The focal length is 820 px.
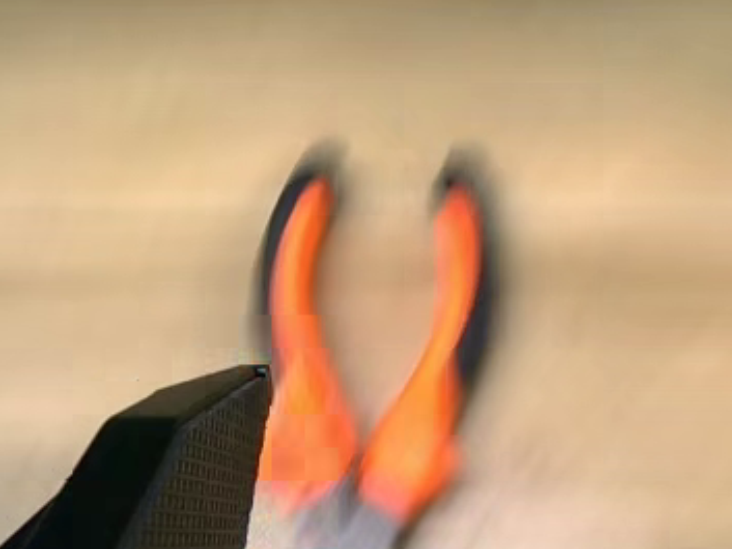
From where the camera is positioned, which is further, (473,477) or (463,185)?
(463,185)

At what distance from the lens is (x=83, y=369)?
0.678 ft

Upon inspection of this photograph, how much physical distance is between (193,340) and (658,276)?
0.116 meters

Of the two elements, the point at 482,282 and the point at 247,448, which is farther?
the point at 482,282

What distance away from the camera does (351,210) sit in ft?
0.720

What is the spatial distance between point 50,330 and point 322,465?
8.3 centimetres

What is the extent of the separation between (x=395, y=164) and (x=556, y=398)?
79 millimetres

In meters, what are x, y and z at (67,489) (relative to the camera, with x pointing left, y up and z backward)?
(0.025, -0.018, -0.070)

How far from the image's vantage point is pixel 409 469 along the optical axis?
6.84 inches

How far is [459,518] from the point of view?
0.174 meters

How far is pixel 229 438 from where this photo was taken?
0.090 meters

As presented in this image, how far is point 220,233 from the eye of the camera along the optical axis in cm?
22.1

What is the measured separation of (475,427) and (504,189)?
6.7cm

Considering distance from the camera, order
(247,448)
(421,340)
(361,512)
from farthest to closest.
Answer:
1. (421,340)
2. (361,512)
3. (247,448)

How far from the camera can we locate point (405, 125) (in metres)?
0.231

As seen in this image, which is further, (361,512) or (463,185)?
(463,185)

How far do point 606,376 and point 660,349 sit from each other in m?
0.015

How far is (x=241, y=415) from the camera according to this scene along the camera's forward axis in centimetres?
9.5

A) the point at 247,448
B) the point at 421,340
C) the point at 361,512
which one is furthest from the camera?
the point at 421,340

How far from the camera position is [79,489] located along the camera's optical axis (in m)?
0.070

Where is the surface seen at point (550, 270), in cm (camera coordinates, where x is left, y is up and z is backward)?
(-4.7, 0.1, -20.3)

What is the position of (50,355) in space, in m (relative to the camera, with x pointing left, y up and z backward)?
(0.077, -0.020, -0.210)

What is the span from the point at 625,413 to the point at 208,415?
124 millimetres
